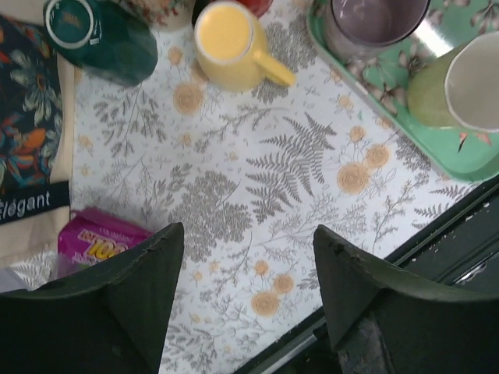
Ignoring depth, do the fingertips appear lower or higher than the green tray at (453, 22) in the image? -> In the image, the fingertips appear lower than the green tray at (453, 22).
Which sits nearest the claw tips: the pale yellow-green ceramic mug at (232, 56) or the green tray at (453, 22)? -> It would be the pale yellow-green ceramic mug.
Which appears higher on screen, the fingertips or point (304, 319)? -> In the frame, the fingertips appear higher than point (304, 319).
